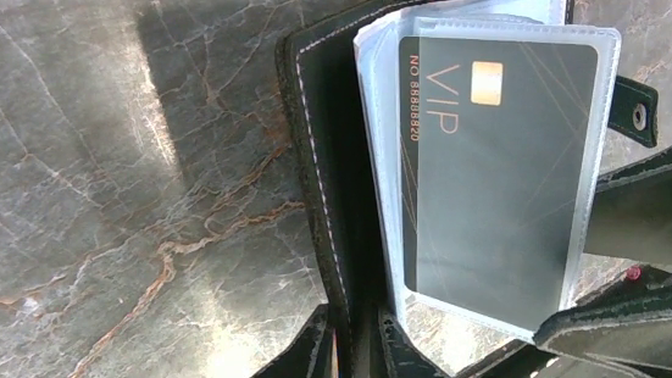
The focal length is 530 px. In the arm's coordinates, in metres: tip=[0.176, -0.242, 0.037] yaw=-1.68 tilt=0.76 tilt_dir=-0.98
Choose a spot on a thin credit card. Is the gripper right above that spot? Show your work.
Thin credit card: pixel (496, 95)
Where the gripper would land: (298, 276)
Error right in the picture ~ 0.035 m
Error up in the picture ~ 0.059 m
Picture right, in the arm's axes = (cos(yaw), sin(yaw)) = (cos(-1.68), sin(-1.68)) = (-0.109, -0.994)
Picture up, in the arm's axes = (-sin(yaw), cos(yaw)) = (0.994, -0.109)
Move = error right * picture right + error up * picture up = 0.035 * (-0.109, -0.994) + 0.059 * (0.994, -0.109) = (0.055, -0.041) m
Goal = tip + move = (0.176, -0.242) + (0.055, -0.041) = (0.231, -0.283) m
Distance to move = sqrt(0.055**2 + (-0.041)**2) = 0.069 m
Lined up (within 0.02 m)? 0.069 >= 0.02, so no
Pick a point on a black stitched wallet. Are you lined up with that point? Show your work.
Black stitched wallet: pixel (317, 53)
Where the gripper would land: (298, 276)
Error right in the picture ~ -0.003 m
Error up in the picture ~ 0.069 m
Picture right, in the arm's axes = (cos(yaw), sin(yaw)) = (cos(-1.68), sin(-1.68)) = (-0.109, -0.994)
Picture up, in the arm's axes = (-sin(yaw), cos(yaw)) = (0.994, -0.109)
Move = error right * picture right + error up * picture up = -0.003 * (-0.109, -0.994) + 0.069 * (0.994, -0.109) = (0.069, -0.005) m
Goal = tip + move = (0.176, -0.242) + (0.069, -0.005) = (0.245, -0.247) m
Distance to move = sqrt(0.069**2 + (-0.005)**2) = 0.069 m
Lined up (within 0.02 m)? 0.069 >= 0.02, so no
